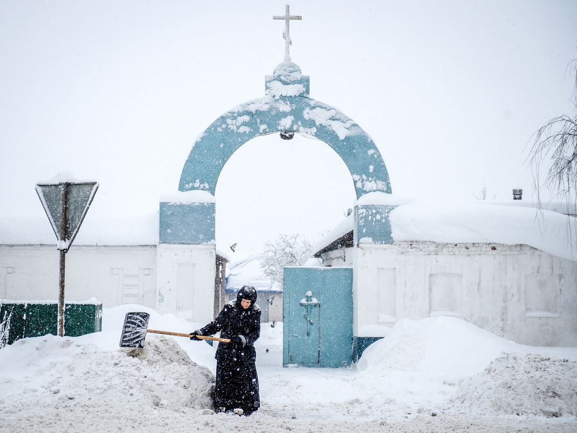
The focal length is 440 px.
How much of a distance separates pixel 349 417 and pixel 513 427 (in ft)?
6.11

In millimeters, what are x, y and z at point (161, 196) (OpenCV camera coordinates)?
(-3060, -471, 10627)

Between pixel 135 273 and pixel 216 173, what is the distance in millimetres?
3152

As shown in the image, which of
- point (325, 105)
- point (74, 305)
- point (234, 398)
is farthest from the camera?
point (325, 105)

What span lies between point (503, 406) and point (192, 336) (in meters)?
4.17

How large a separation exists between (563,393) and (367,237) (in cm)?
573

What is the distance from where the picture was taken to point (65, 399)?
16.1ft

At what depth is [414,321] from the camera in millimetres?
10146

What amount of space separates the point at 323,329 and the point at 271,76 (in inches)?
252

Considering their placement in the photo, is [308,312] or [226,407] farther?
[308,312]

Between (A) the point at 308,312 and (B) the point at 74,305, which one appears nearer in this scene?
(B) the point at 74,305

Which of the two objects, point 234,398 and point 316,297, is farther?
point 316,297

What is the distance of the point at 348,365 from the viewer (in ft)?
34.5

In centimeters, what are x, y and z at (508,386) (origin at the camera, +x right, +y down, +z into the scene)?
(289, 222, 581)

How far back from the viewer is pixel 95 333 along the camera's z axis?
725cm

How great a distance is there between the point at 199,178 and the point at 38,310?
187 inches

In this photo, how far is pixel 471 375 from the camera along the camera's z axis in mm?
6931

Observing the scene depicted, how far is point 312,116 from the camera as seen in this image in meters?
11.1

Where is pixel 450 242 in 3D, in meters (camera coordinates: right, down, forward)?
(3.80, 0.61, 10.39)

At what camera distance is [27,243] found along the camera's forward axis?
10.8 m

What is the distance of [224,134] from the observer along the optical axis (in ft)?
35.9

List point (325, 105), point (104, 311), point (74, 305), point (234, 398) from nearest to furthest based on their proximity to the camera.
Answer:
point (234, 398) < point (74, 305) < point (104, 311) < point (325, 105)

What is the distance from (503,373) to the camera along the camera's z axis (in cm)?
618
